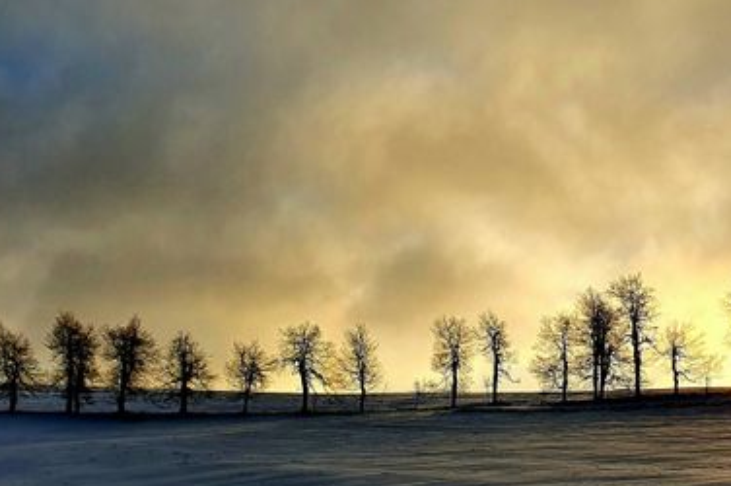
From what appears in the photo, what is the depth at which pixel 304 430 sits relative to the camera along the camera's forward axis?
60547 mm

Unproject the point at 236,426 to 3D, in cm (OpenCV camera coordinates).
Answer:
(-992, 1443, 7007)

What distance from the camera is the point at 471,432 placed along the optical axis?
5109 cm

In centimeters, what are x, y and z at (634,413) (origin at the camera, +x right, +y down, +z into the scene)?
(1854, 1173, 5844)

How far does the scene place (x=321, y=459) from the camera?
3729cm

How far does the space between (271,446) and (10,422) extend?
3653 centimetres

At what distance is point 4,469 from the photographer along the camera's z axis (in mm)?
42116

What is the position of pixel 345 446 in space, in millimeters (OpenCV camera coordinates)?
(-1022, 10395, 44960)

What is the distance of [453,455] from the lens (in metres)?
36.4

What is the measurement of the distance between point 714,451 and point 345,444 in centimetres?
2084

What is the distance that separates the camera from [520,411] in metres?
67.3

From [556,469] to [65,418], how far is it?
61.8 meters

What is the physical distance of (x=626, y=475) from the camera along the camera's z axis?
2510 centimetres

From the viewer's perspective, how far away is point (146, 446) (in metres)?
51.3

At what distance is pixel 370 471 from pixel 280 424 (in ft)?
124

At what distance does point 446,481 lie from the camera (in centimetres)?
2636

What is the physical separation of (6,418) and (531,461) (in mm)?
59597
